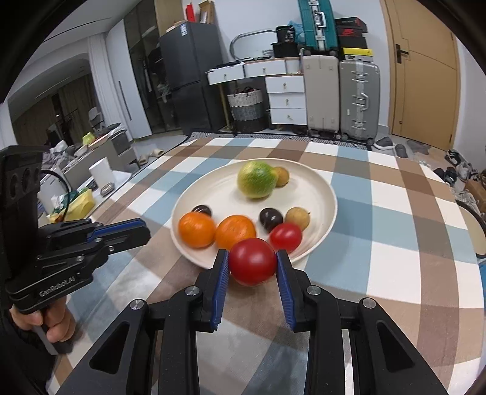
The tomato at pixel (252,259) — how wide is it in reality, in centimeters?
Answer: 3.0 cm
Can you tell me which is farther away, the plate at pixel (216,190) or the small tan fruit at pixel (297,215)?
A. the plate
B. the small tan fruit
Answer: A.
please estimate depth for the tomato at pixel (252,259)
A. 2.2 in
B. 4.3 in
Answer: B.
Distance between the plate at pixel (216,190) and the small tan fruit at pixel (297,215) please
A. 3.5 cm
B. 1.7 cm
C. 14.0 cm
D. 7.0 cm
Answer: C.
